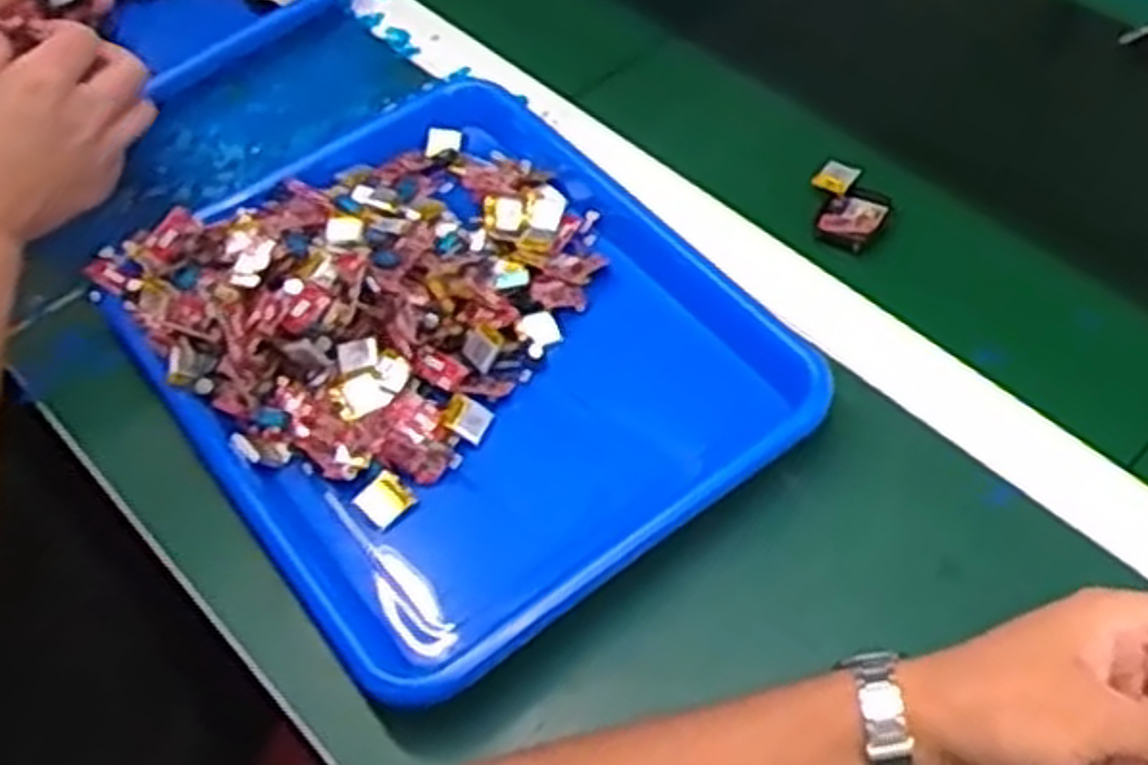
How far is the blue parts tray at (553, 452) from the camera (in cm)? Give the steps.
Edges: (339, 661), (791, 328)
Real size ~ 28.3 cm
Size in the image = sqrt((791 - 339)**2 + (661 - 328)**2) = 561 px
Focal length ~ 1230 px
Distance from the camera = focal length * real size / size in the image = 1230 * 28.3 / 561 = 62.0 cm
